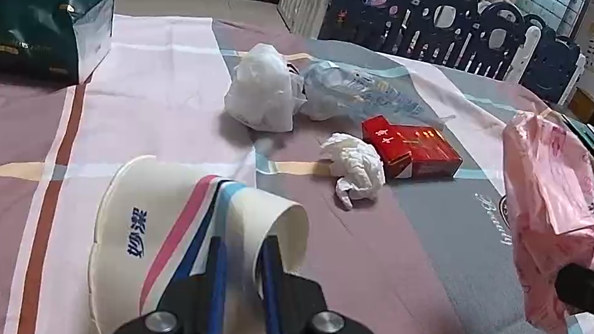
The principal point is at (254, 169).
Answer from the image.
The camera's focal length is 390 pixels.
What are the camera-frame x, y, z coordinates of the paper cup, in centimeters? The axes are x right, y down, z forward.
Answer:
(-1.6, 3.2, 13.0)
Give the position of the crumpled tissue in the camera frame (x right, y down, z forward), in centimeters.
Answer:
(8.7, 0.9, 28.4)
